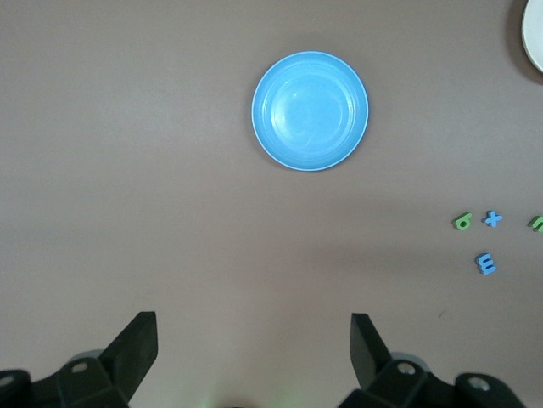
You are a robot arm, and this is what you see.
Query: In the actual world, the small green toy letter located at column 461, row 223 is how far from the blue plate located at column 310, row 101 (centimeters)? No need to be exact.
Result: 36 cm
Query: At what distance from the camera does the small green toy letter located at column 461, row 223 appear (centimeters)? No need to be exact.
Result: 60 cm
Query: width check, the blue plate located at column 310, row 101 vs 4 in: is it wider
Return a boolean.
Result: True
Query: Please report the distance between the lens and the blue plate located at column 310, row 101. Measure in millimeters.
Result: 579 mm
